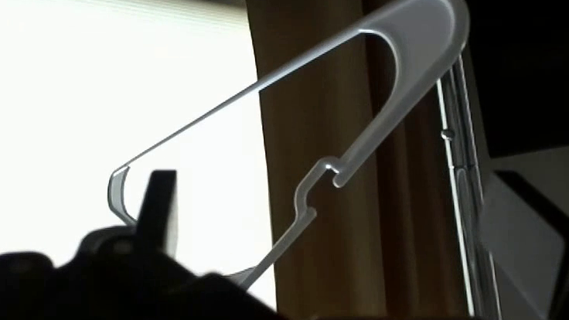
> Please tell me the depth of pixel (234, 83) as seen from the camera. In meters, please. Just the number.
1.398
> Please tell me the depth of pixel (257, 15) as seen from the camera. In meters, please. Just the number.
1.357
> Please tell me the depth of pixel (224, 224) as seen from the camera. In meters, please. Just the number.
1.363
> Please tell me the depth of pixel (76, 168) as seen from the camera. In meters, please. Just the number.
1.156
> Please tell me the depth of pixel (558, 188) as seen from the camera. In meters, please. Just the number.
1.700
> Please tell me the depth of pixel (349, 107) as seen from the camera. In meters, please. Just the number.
1.329
